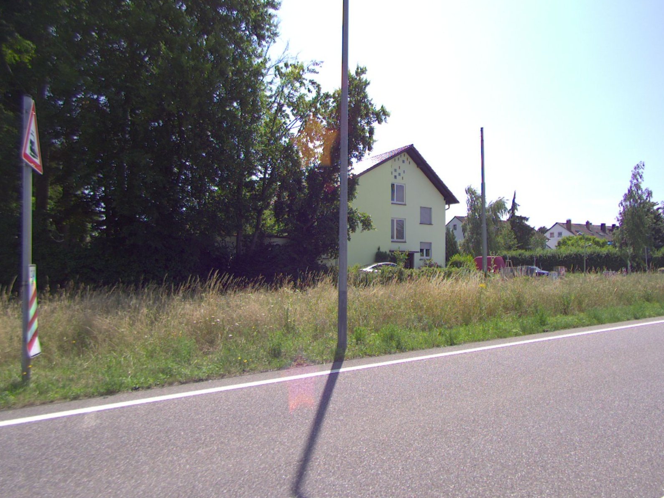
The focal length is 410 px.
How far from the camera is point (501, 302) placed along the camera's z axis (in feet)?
36.0

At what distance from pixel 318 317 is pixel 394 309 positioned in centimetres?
203

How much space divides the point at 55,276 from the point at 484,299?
15.1 m

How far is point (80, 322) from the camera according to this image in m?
6.12

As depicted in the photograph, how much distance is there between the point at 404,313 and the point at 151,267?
12185 millimetres

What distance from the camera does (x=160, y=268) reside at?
1706 cm

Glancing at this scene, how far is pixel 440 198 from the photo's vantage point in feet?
113

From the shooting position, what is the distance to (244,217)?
17223mm

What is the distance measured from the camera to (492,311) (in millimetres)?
9767

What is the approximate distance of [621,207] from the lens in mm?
44037

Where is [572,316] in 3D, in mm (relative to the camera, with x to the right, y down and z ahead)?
(5632, 1519, 9764)

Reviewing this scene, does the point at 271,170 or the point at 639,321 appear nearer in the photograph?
the point at 639,321

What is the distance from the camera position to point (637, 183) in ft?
145

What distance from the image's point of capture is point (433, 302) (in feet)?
30.3

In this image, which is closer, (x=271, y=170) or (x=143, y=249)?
(x=143, y=249)

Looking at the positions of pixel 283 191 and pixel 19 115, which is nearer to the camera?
pixel 19 115

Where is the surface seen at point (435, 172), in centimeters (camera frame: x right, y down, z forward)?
(820, -587, 3289)

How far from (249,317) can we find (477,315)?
18.4 feet

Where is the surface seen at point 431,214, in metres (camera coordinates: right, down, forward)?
(8.09, -2.69, 33.78)

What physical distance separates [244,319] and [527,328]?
19.0 feet

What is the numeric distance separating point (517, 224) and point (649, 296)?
55.2 m

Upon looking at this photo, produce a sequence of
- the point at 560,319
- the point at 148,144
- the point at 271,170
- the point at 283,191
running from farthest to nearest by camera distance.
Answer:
the point at 283,191 → the point at 271,170 → the point at 148,144 → the point at 560,319

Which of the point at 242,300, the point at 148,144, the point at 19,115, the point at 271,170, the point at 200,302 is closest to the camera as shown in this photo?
the point at 19,115
